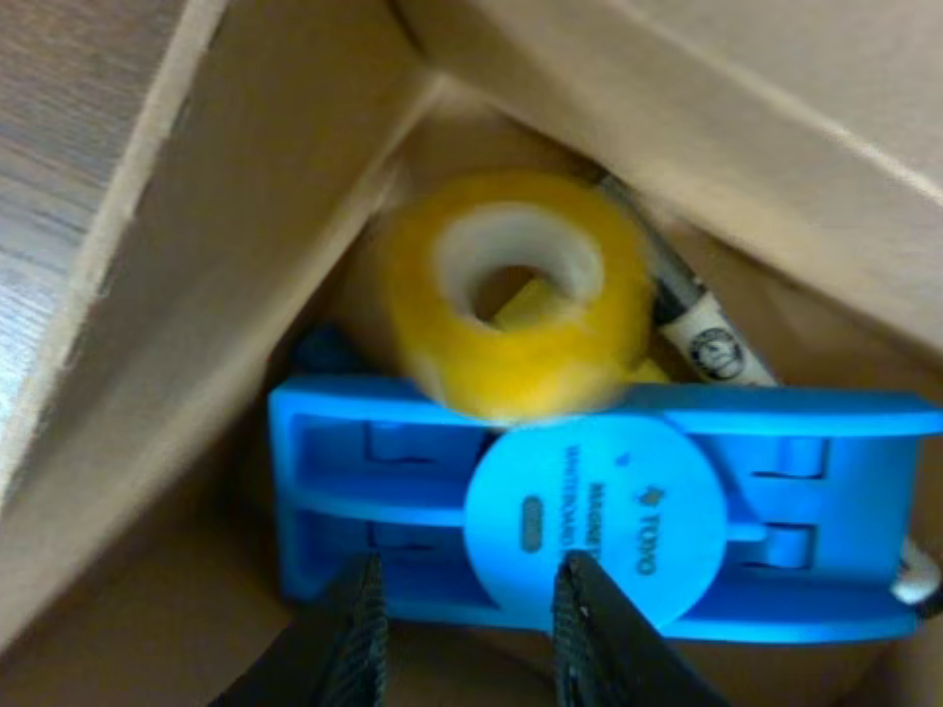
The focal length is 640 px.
Tell me the x, y, z offset in mm from the gripper's fingertips to the yellow tape roll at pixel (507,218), along camera axes x right, y down, z forward.

(7, -62, 38)

